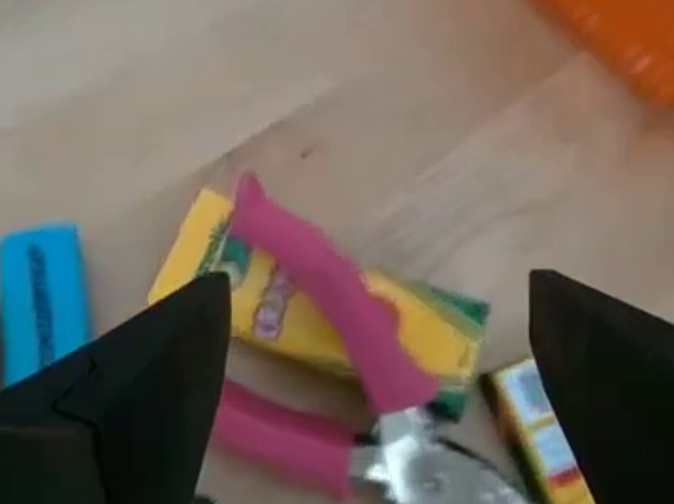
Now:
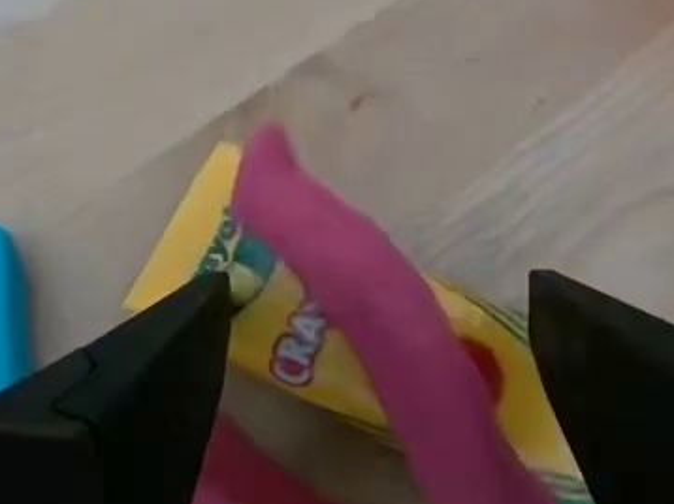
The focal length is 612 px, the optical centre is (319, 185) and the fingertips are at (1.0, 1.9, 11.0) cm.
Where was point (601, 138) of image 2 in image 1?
[465, 177]
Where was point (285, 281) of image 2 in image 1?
[259, 268]
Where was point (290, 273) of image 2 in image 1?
[262, 262]
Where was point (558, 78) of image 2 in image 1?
[435, 140]
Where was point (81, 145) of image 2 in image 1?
[117, 178]
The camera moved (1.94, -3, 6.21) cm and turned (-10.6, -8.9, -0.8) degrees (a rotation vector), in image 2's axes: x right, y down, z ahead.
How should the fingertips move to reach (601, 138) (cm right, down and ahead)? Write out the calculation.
In image 1: (465, 177)
Lens distortion: small
With the camera's turn undone = (465, 177) rotated by (10.6, 8.9, 0.8) degrees = (576, 61)
Parallax in y = 61 - 138 = -77 px
Pixels from centre = 61 - 185 = -124 px
Depth = (focal length * move down - pixels from centre * move ahead) / parallax = (612 * (-3) - (-124) * 6.21) / (-77) = (-1836 - (-770.04)) / (-77) = -1065.96 / (-77) = 13.8 cm
Right of the camera = (x - centre x) * depth / focal length = (601 - 319) * 13.8 / 612 = 6.4 cm
Down from the camera = (y - centre y) * depth / focal length = (138 - 185) * 13.8 / 612 = -1.1 cm
Offset = (right, down, depth) - fingertips = (6.4, -1.1, 13.8) - (1.0, 1.9, 11.0) = (5.4, -3.0, 2.8) cm
Between the fingers? no
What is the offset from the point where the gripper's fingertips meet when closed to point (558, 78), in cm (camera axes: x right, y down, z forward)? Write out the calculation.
In image 1: (435, 140)
Lens distortion: small
With the camera's turn undone = (435, 140) rotated by (10.6, 8.9, 0.8) degrees = (545, 21)
Parallax in y = 21 - 78 = -57 px
Pixels from centre = 21 - 185 = -164 px
Depth = (focal length * move down - pixels from centre * move ahead) / parallax = (612 * (-3) - (-164) * 6.21) / (-57) = (-1836 - (-1018.44)) / (-57) = -817.56 / (-57) = 14.3 cm
Right of the camera = (x - centre x) * depth / focal length = (558 - 319) * 14.3 / 612 = 5.6 cm
Down from the camera = (y - centre y) * depth / focal length = (78 - 185) * 14.3 / 612 = -2.5 cm
Offset = (right, down, depth) - fingertips = (5.6, -2.5, 14.3) - (1.0, 1.9, 11.0) = (4.6, -4.4, 3.3) cm
Between the fingers? no
